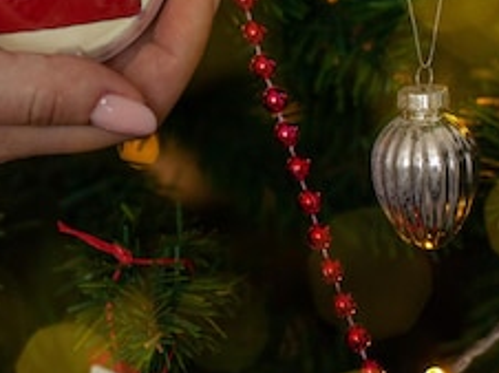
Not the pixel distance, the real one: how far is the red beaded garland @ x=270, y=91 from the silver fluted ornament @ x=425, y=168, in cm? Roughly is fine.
7 cm
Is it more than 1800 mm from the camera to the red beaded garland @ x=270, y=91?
no
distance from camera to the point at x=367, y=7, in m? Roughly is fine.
0.85 m
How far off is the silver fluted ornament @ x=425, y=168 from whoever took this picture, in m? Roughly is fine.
0.72 m
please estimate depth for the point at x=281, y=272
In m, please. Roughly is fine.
1.00 m
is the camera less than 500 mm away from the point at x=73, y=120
no
